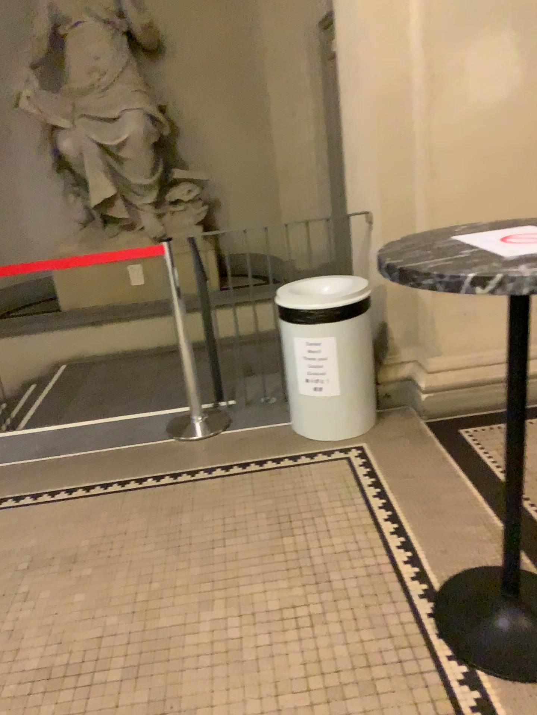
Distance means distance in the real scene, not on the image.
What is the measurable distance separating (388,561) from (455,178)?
1.71 meters

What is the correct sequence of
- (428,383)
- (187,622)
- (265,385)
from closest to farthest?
(187,622)
(428,383)
(265,385)

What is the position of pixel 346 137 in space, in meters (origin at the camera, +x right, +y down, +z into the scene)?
(0.39, -1.03, 2.86)

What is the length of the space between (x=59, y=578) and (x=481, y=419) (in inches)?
79.3

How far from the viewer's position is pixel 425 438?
2781 millimetres

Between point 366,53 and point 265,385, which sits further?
point 265,385

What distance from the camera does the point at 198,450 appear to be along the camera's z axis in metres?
2.96

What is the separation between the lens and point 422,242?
1.51 meters

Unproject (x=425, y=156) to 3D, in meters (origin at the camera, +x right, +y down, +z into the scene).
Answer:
(0.72, -0.88, 2.69)

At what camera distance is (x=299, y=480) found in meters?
2.58

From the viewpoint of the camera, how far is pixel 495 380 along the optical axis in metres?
2.92

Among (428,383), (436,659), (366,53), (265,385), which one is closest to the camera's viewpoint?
(436,659)

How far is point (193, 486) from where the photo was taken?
2.64 m

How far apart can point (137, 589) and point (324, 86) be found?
13.4ft

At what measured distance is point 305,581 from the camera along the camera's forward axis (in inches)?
77.8

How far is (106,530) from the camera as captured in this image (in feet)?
7.81

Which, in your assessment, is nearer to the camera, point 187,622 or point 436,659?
point 436,659

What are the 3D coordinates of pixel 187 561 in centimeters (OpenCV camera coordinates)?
(-29, 77, 214)

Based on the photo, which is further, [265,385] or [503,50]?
[265,385]

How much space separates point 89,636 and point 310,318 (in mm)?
1537

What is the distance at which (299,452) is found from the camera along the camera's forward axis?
280 cm

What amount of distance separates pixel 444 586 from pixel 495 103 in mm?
2006

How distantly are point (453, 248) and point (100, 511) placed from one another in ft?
6.12
